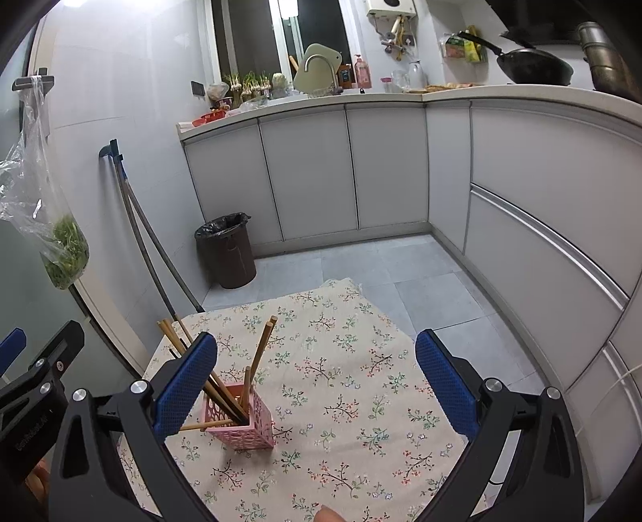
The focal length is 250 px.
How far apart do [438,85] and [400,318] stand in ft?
3.61

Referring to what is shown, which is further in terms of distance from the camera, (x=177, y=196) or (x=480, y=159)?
(x=177, y=196)

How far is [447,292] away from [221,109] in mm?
1694

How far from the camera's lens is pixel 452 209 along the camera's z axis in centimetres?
97.2

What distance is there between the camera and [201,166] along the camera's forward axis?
1070 mm

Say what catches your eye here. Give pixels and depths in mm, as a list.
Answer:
- floral tablecloth (361, 361): 414 mm

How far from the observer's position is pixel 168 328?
0.28 metres

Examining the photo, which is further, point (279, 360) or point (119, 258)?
point (119, 258)

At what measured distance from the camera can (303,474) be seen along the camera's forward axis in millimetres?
258

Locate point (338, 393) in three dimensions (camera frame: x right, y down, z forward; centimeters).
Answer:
(3.7, 21.3, 37.4)

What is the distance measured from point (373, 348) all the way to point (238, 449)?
0.30 metres

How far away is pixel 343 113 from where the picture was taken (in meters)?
0.98

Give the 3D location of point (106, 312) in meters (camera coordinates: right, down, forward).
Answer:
(-0.469, 0.105, 0.396)

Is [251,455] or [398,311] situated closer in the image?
[251,455]

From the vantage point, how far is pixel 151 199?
77.1cm

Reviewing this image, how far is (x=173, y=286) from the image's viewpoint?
874mm

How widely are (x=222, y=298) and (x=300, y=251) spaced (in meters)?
0.50

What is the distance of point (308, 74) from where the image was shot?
3.670ft
